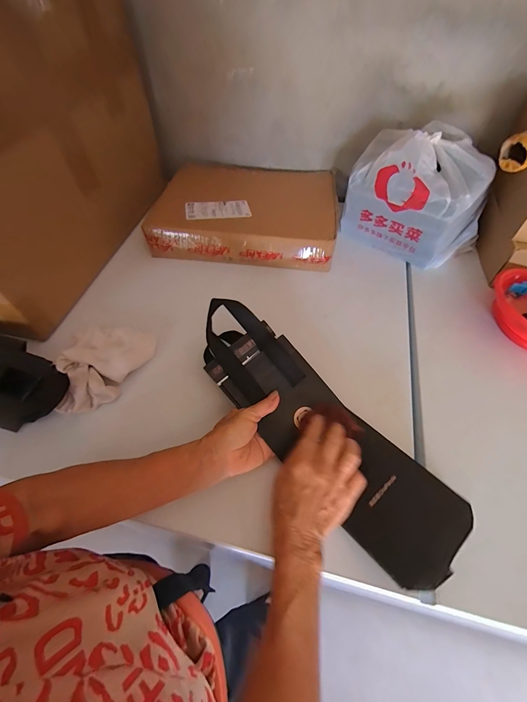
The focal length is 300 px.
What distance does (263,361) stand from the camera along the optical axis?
16.34 inches

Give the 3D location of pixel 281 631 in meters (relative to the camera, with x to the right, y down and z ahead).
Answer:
(0.015, 0.237, 0.257)

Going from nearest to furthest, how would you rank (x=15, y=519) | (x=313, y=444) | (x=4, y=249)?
1. (x=15, y=519)
2. (x=313, y=444)
3. (x=4, y=249)

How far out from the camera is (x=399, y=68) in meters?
0.590

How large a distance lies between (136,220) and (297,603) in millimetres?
724

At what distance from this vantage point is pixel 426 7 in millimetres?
519

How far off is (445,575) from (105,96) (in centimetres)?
88.4

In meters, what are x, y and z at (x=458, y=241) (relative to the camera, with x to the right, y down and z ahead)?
(0.381, -0.214, 0.596)

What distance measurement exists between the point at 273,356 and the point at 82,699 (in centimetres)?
33.3

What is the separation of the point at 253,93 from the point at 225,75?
0.077 metres

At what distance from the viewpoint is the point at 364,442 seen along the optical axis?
15.42 inches

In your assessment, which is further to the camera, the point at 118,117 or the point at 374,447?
the point at 118,117

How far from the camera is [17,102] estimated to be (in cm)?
41.4

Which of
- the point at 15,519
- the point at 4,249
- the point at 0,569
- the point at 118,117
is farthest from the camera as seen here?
the point at 118,117

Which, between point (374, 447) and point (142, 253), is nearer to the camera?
point (374, 447)

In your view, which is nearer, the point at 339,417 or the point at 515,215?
the point at 339,417

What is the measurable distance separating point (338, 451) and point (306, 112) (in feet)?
2.378

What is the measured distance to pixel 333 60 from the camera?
595 mm

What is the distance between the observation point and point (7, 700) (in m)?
0.159

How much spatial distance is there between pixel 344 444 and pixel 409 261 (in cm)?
44.1

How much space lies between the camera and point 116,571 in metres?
0.303

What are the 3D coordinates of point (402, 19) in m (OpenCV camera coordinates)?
(0.245, -0.585, 0.537)

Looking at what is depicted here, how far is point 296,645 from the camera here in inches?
9.81
